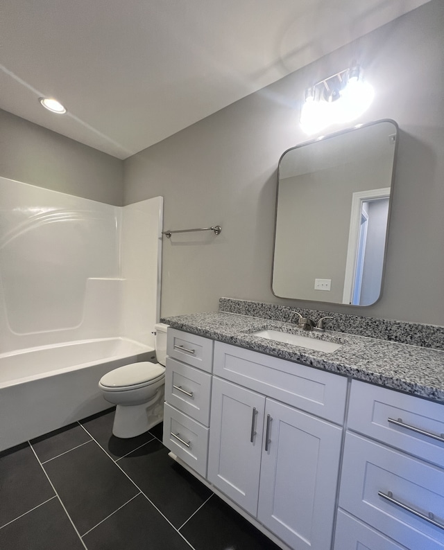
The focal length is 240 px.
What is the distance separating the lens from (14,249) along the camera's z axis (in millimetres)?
2027

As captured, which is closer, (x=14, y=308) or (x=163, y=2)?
(x=163, y=2)

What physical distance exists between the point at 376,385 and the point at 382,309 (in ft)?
1.77

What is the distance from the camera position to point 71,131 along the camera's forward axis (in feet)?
7.25

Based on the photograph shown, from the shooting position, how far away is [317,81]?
1.31m

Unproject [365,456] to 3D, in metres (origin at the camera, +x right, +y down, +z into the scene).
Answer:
(0.45, 0.57, 0.74)

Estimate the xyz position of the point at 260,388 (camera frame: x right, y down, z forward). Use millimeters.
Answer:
(164, 482, 1004)

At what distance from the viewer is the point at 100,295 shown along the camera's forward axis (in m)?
2.60

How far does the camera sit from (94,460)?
1.48m

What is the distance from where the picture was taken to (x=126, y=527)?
3.61 feet

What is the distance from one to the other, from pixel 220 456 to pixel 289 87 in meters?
2.10

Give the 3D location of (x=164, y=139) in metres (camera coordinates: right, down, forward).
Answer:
(-0.54, -1.29, 2.25)

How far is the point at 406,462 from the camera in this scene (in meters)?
0.68

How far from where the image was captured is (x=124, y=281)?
2738 mm

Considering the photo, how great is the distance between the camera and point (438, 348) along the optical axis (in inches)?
39.0

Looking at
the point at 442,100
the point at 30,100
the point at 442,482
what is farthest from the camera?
the point at 30,100

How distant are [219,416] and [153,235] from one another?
5.73 feet

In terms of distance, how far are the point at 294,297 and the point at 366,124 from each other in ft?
3.16

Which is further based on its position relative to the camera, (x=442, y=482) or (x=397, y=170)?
(x=397, y=170)

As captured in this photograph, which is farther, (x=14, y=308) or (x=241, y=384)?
(x=14, y=308)

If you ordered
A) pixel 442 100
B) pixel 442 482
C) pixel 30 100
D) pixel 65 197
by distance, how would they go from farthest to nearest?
pixel 65 197, pixel 30 100, pixel 442 100, pixel 442 482

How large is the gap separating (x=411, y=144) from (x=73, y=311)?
2898 mm

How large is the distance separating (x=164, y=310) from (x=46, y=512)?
4.74 ft
